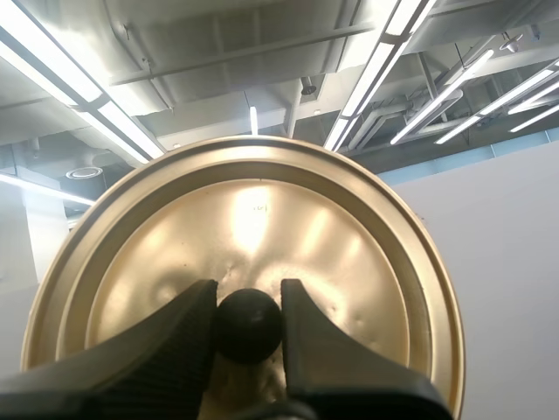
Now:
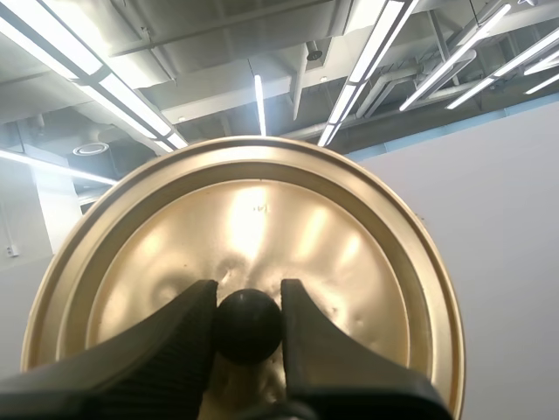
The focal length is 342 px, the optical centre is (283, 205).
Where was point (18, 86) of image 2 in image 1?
[17, 110]
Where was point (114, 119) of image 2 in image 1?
[110, 144]
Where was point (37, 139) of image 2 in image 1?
[31, 162]
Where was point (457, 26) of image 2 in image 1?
[444, 67]
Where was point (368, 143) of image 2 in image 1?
hidden
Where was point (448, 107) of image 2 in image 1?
[437, 142]
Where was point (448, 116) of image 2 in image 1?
[437, 151]
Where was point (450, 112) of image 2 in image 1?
[439, 147]
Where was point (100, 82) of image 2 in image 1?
[99, 109]
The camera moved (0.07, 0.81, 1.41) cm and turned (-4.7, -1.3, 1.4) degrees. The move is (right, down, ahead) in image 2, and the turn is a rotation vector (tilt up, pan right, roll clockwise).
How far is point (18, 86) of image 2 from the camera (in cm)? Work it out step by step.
In image 1: (17, 110)
Lens distortion: small
Without the rotation = (17, 110) rotated by (4.7, 1.3, -1.4) degrees = (20, 88)
Parallax in x = 20 - 18 = 2 px, too small to triangulate
Depth ≈ 205.8 cm
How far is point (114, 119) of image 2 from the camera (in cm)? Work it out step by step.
In image 1: (110, 144)
Lens distortion: small
Without the rotation = (110, 144) rotated by (4.7, 1.3, -1.4) degrees = (115, 120)
Parallax in x = 115 - 114 = 1 px, too small to triangulate
Depth ≈ 308.0 cm
